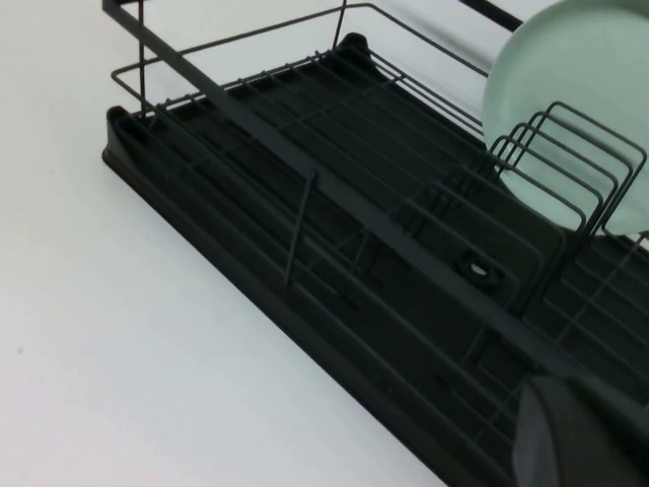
distance from camera to pixel (589, 38)?
1. 133 mm
2. 249 mm
3. 465 mm
4. 871 mm
=> 3
So how far away from us is pixel (403, 116) in this picture?
1. 563 mm
2. 833 mm
=> 1
Calculate the distance from pixel (403, 116) to pixel (454, 159).
1. 41 mm
2. 106 mm
3. 66 mm
=> 3
How far is it from pixel (589, 38) over to pixel (411, 19)?
1. 499 mm
2. 242 mm
3. 117 mm
=> 2
How far are pixel (628, 192) and pixel (449, 186) from each other?
1. 136 mm
2. 77 mm
3. 43 mm
4. 242 mm
=> 1
the depth at pixel (245, 26)?
1. 1043 mm
2. 595 mm
3. 339 mm
4. 194 mm
=> 2
Is pixel (449, 186) nearer the camera than pixel (411, 19), or is it the reverse?
1. pixel (411, 19)
2. pixel (449, 186)
=> 2
Checking: how far is pixel (628, 192) from my camera right now?
1. 3667 mm
2. 486 mm
3. 1870 mm
4. 953 mm
=> 2
